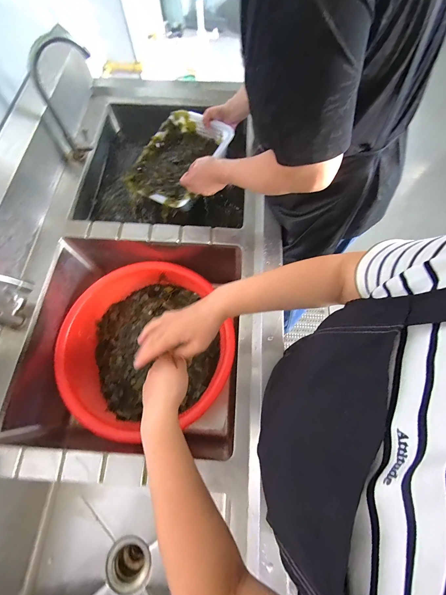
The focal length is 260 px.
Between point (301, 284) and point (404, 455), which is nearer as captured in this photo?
point (404, 455)

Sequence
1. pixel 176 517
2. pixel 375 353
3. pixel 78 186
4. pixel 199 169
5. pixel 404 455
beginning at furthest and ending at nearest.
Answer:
1. pixel 78 186
2. pixel 199 169
3. pixel 176 517
4. pixel 375 353
5. pixel 404 455

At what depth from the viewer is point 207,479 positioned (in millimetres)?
503

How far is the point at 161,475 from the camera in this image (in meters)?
0.29

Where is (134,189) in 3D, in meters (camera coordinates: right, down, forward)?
(-0.253, -0.310, 0.734)

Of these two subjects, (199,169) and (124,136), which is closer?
(199,169)

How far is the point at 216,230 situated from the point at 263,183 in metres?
0.27

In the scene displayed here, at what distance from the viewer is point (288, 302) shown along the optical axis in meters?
0.39

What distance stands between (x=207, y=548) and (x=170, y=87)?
118.8cm

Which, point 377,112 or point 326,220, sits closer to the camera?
point 377,112

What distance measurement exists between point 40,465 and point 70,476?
0.07m

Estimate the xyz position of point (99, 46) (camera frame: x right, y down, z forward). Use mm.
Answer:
(-459, -935, 942)

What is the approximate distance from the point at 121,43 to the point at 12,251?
0.90 m

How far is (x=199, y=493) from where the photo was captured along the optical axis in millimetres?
292

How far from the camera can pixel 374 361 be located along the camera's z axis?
233 mm

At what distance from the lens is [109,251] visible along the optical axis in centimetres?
79.4

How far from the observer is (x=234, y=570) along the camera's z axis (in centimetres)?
26.1

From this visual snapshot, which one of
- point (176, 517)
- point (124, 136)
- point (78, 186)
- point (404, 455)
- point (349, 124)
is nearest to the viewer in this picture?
point (404, 455)

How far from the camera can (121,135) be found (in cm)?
95.4

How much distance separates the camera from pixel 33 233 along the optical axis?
693 mm

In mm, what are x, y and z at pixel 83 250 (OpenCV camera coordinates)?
(-414, -141, 773)

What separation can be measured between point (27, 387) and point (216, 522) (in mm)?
596

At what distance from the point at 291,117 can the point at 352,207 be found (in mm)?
288
